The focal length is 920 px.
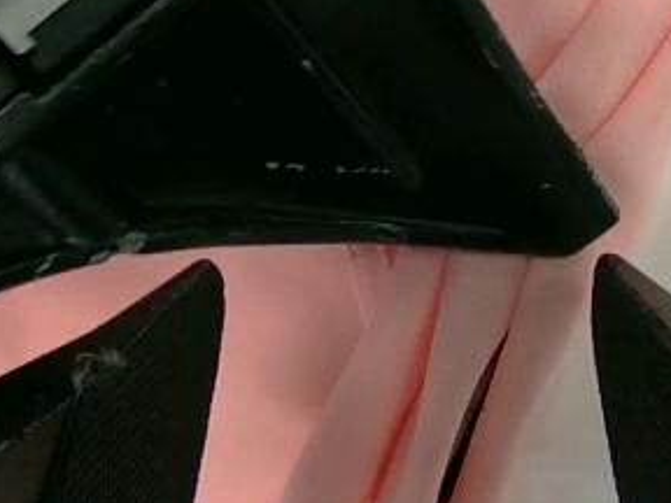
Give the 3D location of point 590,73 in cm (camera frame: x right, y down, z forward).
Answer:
(4.7, -3.3, 16.3)

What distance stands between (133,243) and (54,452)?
0.05 m

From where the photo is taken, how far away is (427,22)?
12.8cm

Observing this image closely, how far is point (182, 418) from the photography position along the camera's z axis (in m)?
0.13

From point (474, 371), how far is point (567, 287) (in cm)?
2.5

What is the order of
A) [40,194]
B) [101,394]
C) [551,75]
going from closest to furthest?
[101,394]
[40,194]
[551,75]

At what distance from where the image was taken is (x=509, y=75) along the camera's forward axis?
134 millimetres

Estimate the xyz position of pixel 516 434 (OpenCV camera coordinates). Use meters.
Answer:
(0.035, 0.035, 0.180)

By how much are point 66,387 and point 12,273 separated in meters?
0.03

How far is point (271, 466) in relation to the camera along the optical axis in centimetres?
21.2

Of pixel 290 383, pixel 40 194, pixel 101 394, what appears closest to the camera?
pixel 101 394

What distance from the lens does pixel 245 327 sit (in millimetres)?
214

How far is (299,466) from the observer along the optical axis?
198 mm

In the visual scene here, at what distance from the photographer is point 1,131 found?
11.0 cm

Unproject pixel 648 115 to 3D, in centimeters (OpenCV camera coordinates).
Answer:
(5.7, -2.5, 16.2)

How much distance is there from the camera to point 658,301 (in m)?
0.12

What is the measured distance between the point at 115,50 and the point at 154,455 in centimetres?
5.0

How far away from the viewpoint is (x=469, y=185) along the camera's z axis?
14.5 centimetres

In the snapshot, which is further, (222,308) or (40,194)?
(222,308)

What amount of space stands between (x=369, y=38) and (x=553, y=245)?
0.05 m

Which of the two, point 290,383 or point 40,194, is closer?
point 40,194

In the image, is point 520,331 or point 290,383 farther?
point 290,383
